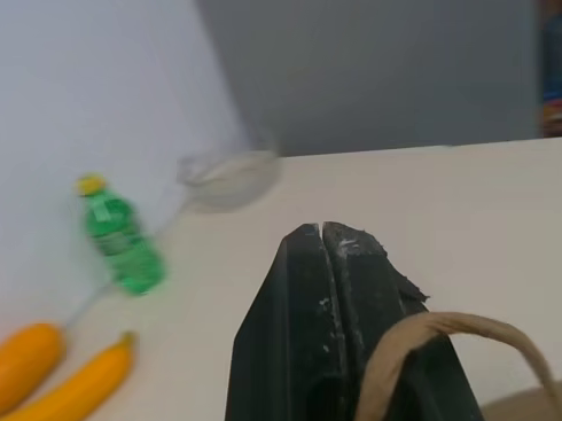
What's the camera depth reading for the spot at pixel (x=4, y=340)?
About 50.0 centimeters
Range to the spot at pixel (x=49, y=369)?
About 49.3 centimeters
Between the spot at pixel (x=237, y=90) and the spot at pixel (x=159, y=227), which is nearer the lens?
The spot at pixel (x=159, y=227)
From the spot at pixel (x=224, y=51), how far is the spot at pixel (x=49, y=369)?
About 55.4 centimeters
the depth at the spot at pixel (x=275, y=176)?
About 71.1 centimeters
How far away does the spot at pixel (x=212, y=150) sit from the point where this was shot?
About 78.8 centimeters
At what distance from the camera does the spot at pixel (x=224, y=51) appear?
About 78.2 centimeters
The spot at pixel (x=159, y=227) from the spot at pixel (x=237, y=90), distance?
About 29.4 centimeters
